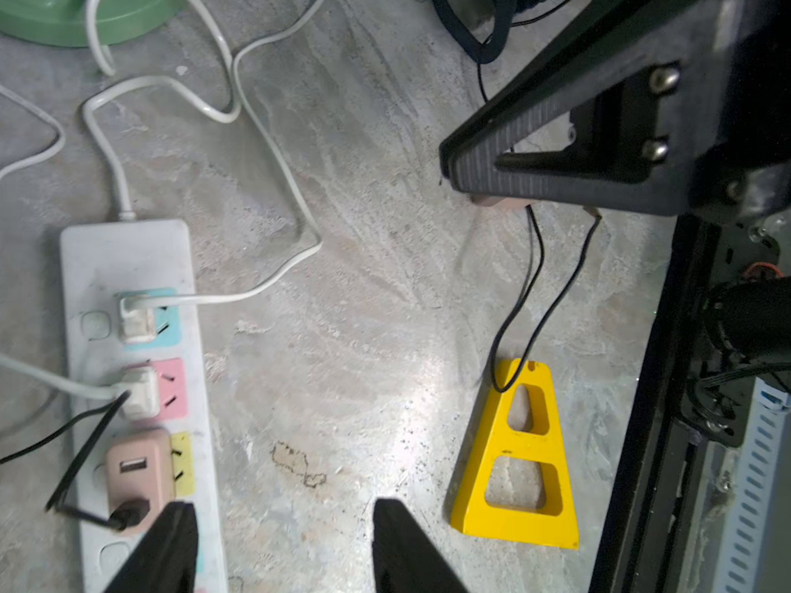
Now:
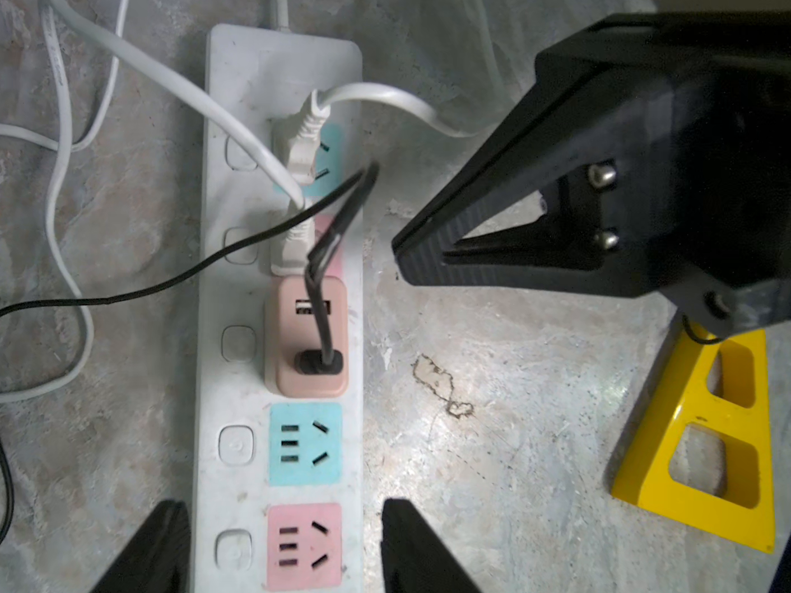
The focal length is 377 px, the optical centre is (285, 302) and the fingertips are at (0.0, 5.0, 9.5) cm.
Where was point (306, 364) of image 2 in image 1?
[117, 520]
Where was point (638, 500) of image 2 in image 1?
[463, 529]
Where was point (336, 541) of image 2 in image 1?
out of view
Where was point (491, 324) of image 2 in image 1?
[333, 405]
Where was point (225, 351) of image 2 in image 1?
[97, 485]
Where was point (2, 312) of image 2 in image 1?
out of view
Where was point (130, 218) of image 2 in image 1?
[20, 380]
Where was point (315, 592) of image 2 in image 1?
out of view
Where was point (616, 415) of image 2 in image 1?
[447, 457]
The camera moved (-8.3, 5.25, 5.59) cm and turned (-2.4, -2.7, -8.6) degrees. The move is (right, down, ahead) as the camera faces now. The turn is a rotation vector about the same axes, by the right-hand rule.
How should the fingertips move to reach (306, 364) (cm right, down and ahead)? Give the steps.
Same point in image 1: (117, 520)
Lens distortion: small
With the camera's turn undone = (117, 520) rotated by (2.4, 2.7, 8.6) degrees = (113, 470)
Shift in x = 113 - 306 = -193 px
Pixels from centre = 113 - 285 = -172 px
Depth = (focal length · move right - pixels from centre · move ahead) / shift = (377 · (-8.3) - (-172) · 5.59) / (-193) = (-3129.1 - (-961.48)) / (-193) = -2167.62 / (-193) = 11.2 cm
Right of the camera = (x - centre x) · depth / focal length = (306 - 285) · 11.2 / 377 = 0.6 cm
Down from the camera = (y - centre y) · depth / focal length = (364 - 302) · 11.2 / 377 = 1.8 cm
From the fingertips = (right, down, depth) - fingertips = (0.6, 1.8, 11.2) - (0.0, 5.0, 9.5) = (0.6, -3.2, 1.7) cm
Is that point where the fingertips would close? no
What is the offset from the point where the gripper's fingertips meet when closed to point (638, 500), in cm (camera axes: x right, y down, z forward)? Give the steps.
Same point in image 1: (463, 529)
Lens distortion: small
With the camera's turn undone = (463, 529) rotated by (2.4, 2.7, 8.6) degrees = (445, 538)
Shift in x = 445 - 638 = -193 px
Pixels from centre = 445 - 285 = 160 px
Depth = (focal length · move right - pixels from centre · move ahead) / shift = (377 · (-8.3) - 160 · 5.59) / (-193) = (-3129.1 - 894.4) / (-193) = -4023.5 / (-193) = 20.8 cm
Right of the camera ≈ 19.6 cm
Down from the camera ≈ 10.3 cm
From the fingertips = (right, down, depth) - fingertips = (19.6, 10.3, 20.8) - (0.0, 5.0, 9.5) = (19.6, 5.3, 11.3) cm
Is that point where the fingertips would close? no
